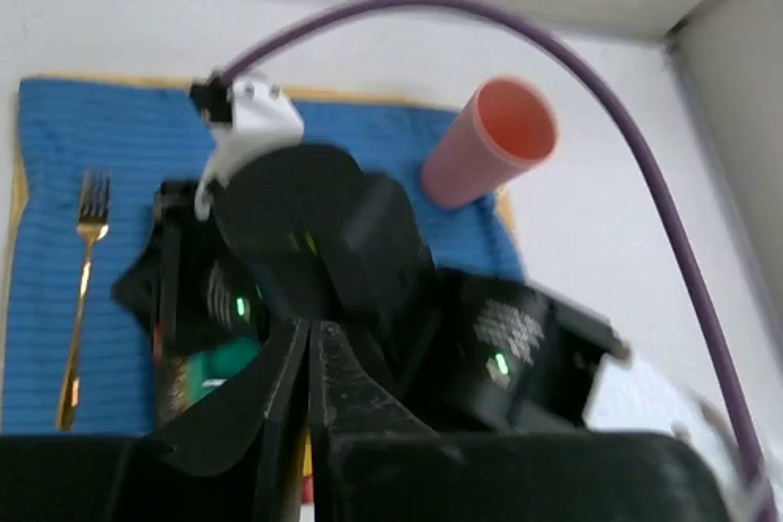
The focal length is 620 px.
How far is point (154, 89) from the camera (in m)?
0.56
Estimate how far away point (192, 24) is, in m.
0.61
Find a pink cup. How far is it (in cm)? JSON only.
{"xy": [483, 135], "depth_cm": 51.8}
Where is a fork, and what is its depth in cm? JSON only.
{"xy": [94, 208], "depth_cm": 51.0}
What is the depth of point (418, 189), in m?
0.63
